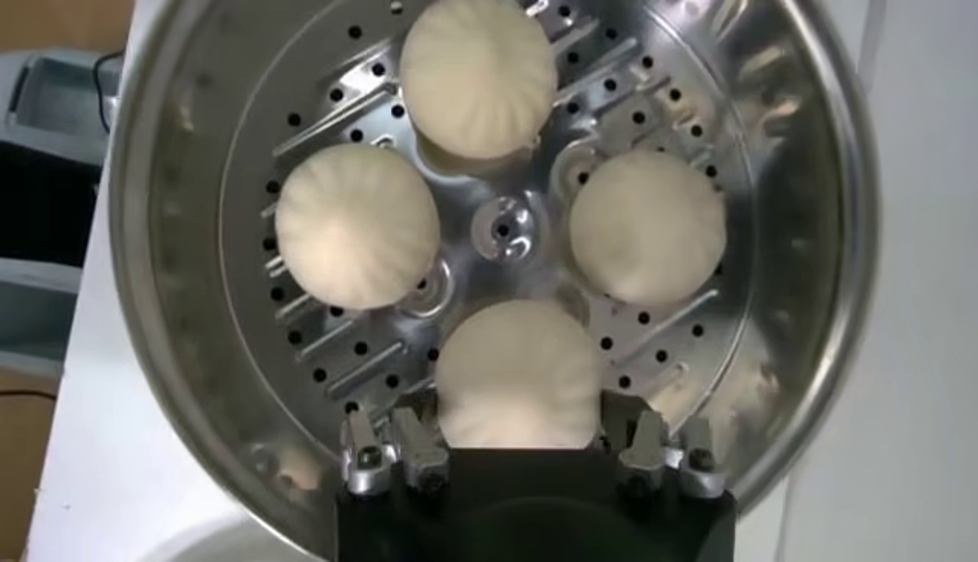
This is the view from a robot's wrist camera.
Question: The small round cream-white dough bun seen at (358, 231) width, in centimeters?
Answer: 7.3

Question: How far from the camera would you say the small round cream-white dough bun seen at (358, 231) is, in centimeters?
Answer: 22.0

